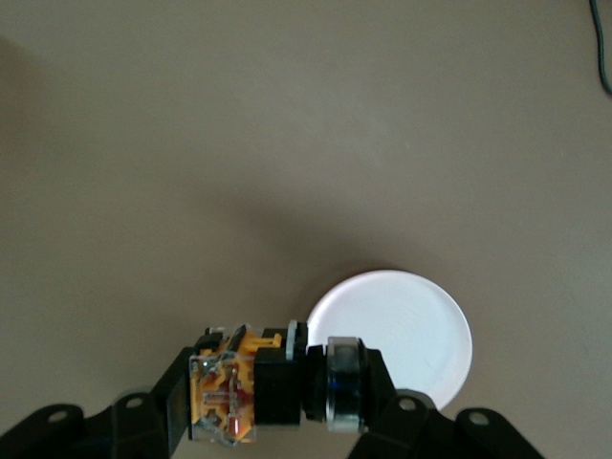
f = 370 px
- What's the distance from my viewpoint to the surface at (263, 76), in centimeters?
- The distance from the camera to the surface at (263, 76) is 39.1 cm.
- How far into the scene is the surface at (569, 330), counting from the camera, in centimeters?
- The surface at (569, 330) has a depth from the camera of 41.7 cm.
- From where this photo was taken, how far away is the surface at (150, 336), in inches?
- The camera sees the surface at (150, 336) at a depth of 17.4 in.
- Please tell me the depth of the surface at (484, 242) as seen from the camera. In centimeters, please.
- From the lens, the surface at (484, 242) is about 40.7 cm away.
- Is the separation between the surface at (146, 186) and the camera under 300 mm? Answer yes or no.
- no
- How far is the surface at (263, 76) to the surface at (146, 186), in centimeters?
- The distance from the surface at (263, 76) to the surface at (146, 186) is 17.8 cm.
